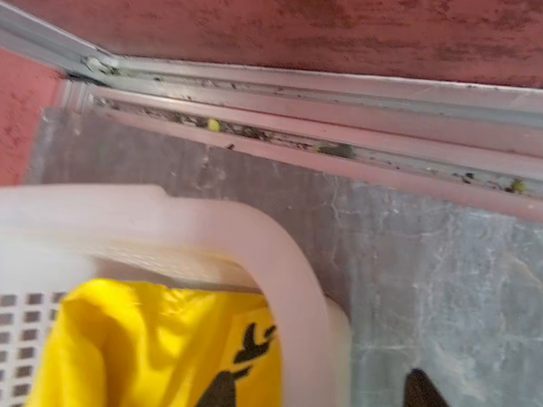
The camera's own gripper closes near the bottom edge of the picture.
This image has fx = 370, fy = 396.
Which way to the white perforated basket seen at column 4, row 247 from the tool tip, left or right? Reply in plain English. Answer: In this image, the white perforated basket seen at column 4, row 247 sits on the gripper's left.
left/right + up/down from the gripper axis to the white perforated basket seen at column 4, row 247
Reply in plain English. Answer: The sideways and vertical offset from the gripper's axis to the white perforated basket seen at column 4, row 247 is 16.8cm to the left and 3.3cm down.
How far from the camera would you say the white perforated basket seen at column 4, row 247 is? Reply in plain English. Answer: The distance between the lens and the white perforated basket seen at column 4, row 247 is 20.2cm.
